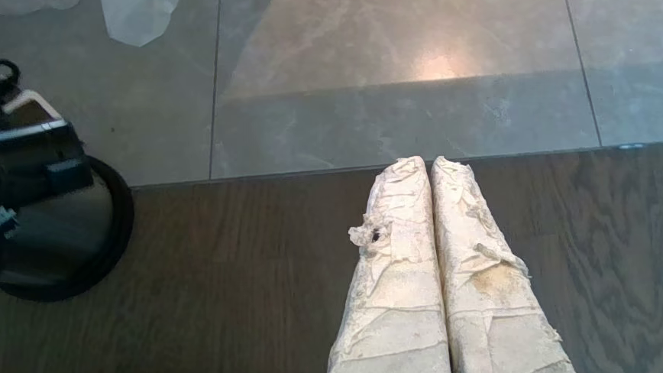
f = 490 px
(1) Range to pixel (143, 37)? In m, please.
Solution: 0.922 m
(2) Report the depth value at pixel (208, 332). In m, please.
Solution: 0.721 m
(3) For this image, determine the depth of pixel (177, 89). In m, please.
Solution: 0.872 m
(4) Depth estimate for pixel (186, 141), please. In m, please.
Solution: 0.834 m
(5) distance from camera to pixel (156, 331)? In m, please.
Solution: 0.733 m
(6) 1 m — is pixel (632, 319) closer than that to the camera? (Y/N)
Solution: Y
